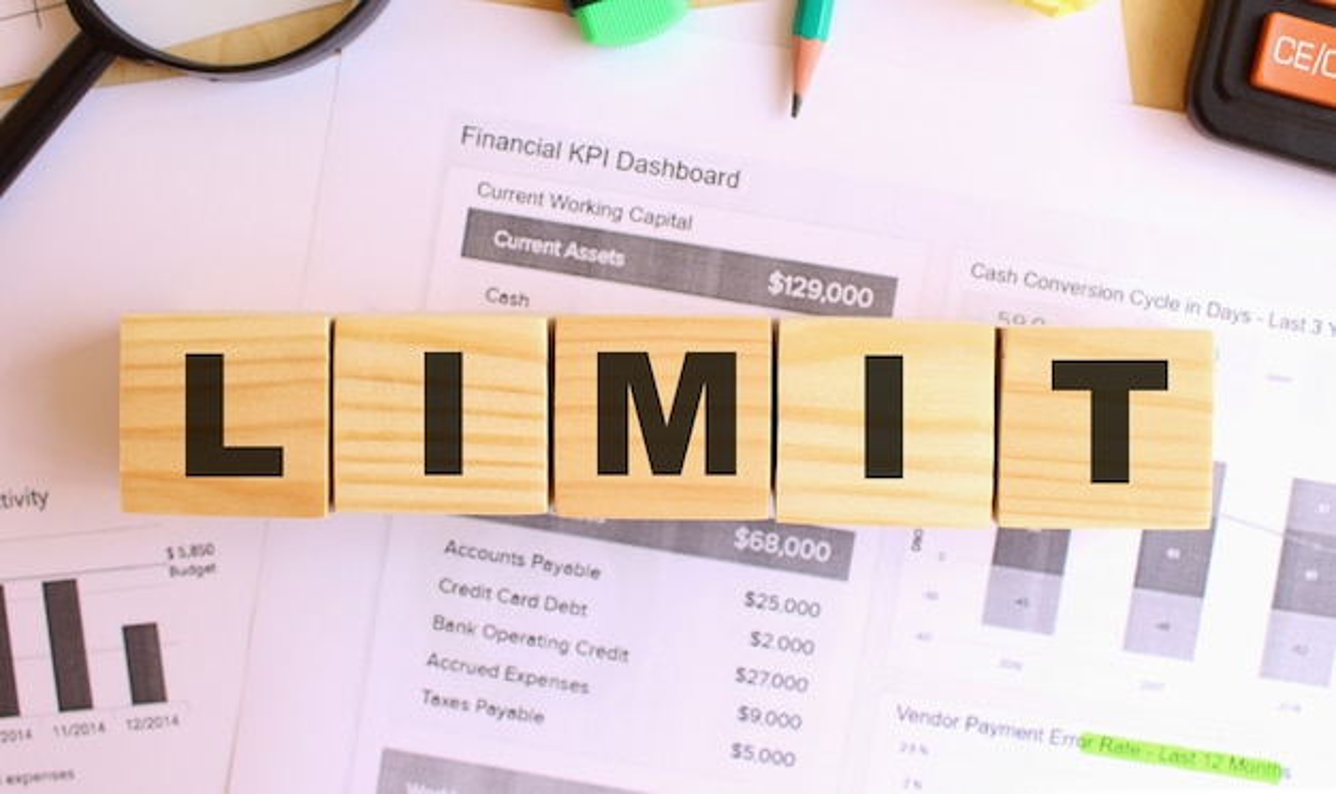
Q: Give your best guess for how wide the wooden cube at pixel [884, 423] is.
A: approximately 3.0 cm
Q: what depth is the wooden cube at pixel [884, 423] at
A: approximately 24.9 cm
